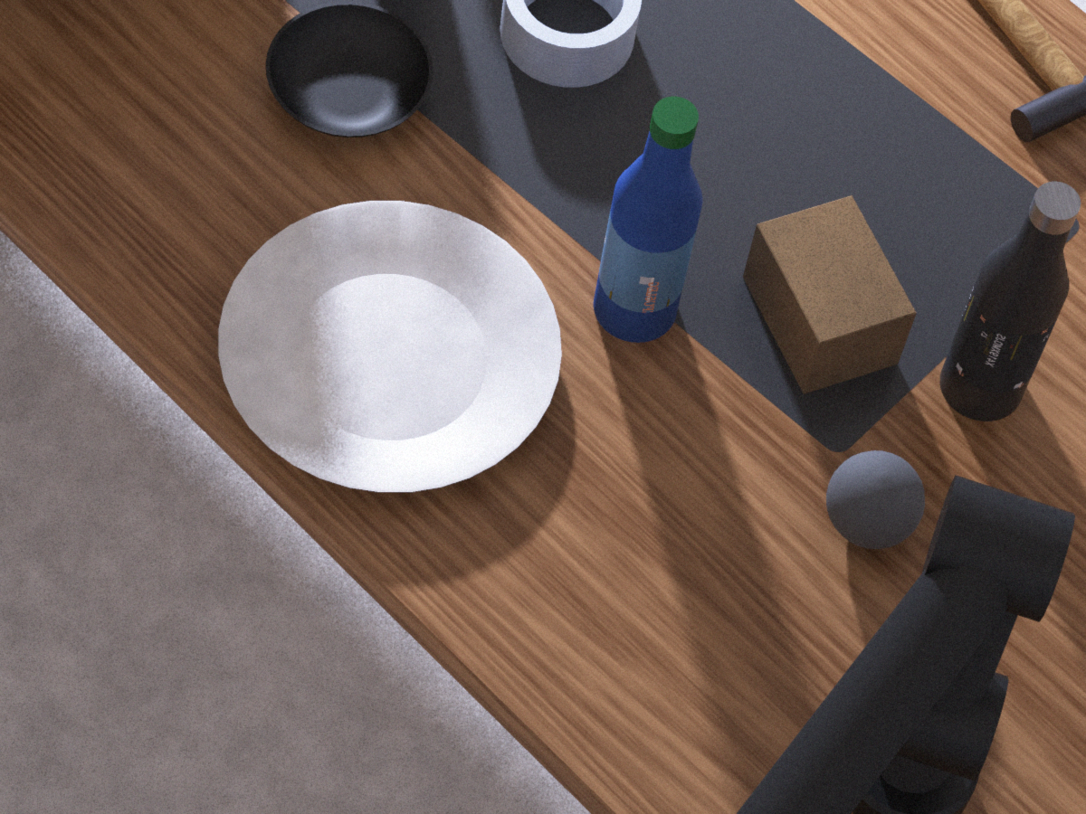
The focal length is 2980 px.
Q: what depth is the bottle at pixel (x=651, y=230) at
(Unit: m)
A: about 1.99 meters
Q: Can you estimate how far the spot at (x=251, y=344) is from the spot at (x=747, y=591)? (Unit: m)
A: about 0.38 meters
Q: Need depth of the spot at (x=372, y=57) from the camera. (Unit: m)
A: about 2.21 meters
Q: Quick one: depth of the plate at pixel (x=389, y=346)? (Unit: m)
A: about 2.08 meters
